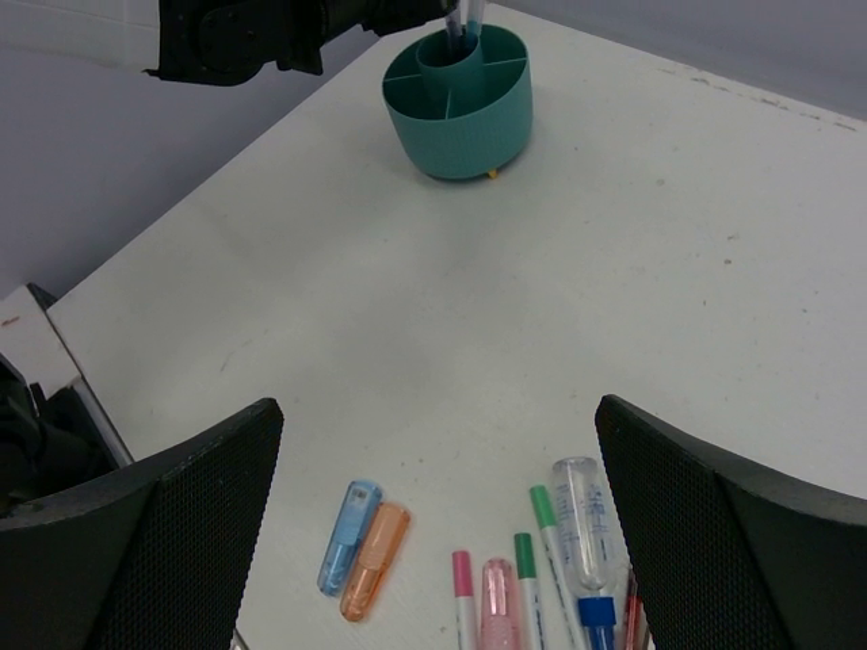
### Suppose wrapping paper unrolled sideways across the frame reached the pen at pixel (524, 558) first and the blue cap at pixel (362, 497) second. Which edge, left or right, did it start at?
A: right B: left
A

### Suppose the frame gets spun around a half turn. Would the blue cap at pixel (362, 497) then be to the left or right of the pen at pixel (524, 558)?
A: left B: right
B

